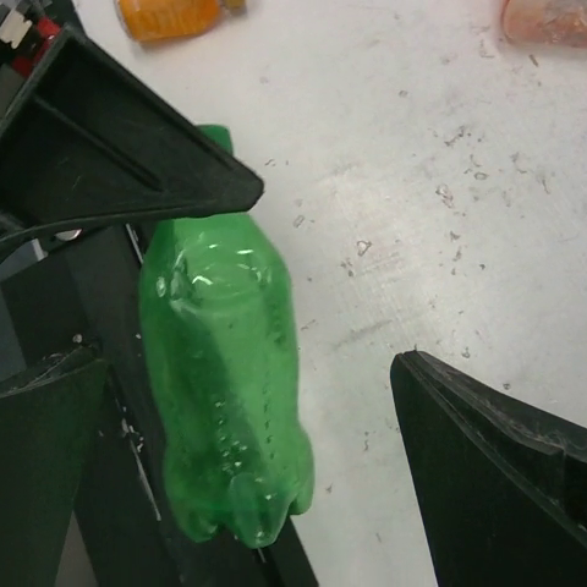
From the tips of the fingers, how far forward along the approach axis is the bottle located at x=218, y=314, in millimeters?
About 30 millimeters along the axis.

What lateral offset separates the bottle located at x=218, y=314 from the gripper's fingertips, in millimeters?
Should be 10 millimeters left.

